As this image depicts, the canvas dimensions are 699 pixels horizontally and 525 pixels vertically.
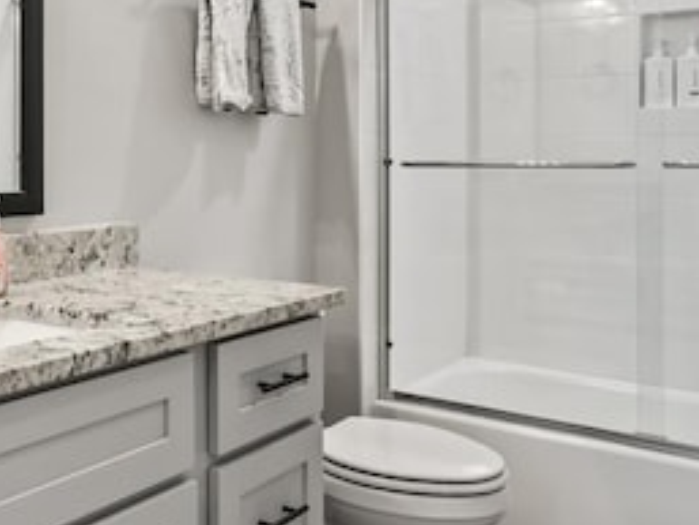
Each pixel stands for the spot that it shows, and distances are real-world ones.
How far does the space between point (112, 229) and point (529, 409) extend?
4.94 feet

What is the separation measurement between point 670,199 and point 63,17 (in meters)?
1.90

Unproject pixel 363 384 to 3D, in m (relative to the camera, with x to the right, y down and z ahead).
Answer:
(0.03, 0.33, 2.60)

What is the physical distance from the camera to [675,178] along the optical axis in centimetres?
279

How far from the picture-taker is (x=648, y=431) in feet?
8.41

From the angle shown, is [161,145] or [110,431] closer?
[110,431]

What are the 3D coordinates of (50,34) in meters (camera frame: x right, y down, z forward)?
(-0.61, -0.46, 1.73)

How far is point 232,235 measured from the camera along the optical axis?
7.50 ft

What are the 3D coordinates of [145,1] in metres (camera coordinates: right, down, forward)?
(-0.46, -0.59, 1.95)

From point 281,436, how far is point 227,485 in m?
0.17

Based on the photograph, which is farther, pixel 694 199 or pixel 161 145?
pixel 694 199

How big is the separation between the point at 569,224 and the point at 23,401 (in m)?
2.20

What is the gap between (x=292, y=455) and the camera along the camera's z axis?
161 centimetres

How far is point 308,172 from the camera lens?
101 inches

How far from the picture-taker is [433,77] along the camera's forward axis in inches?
113

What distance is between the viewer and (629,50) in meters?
2.84

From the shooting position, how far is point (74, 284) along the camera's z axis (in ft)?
5.61

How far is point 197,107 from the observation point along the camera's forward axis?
213 centimetres

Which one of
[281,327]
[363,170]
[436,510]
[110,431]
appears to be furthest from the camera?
[363,170]

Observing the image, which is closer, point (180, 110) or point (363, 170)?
point (180, 110)

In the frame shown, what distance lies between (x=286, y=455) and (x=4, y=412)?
25.0 inches

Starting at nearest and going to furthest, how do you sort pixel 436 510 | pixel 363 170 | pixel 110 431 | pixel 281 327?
1. pixel 110 431
2. pixel 281 327
3. pixel 436 510
4. pixel 363 170

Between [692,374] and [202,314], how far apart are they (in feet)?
6.48
